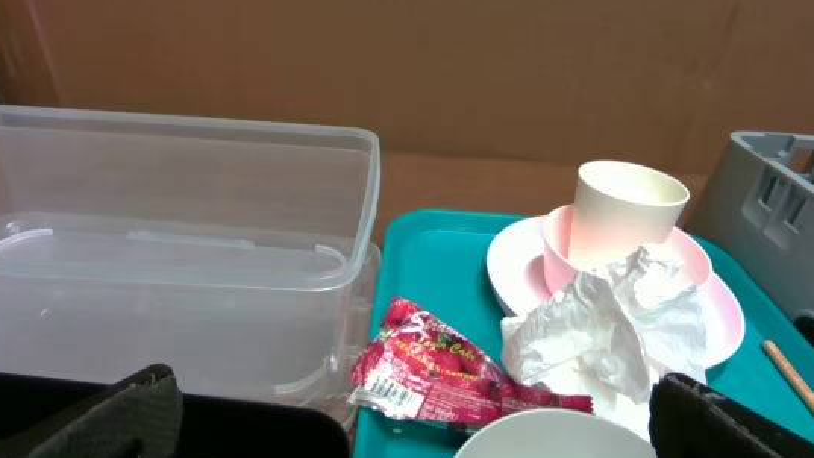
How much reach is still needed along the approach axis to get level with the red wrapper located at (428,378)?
~0.142 m.
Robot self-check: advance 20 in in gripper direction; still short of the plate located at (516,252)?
No.
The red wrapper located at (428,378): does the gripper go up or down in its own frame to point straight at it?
Down.
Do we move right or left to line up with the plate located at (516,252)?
Right.
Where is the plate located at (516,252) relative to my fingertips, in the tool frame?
Right: 0.081 m; down: 0.134 m; forward: 0.286 m.
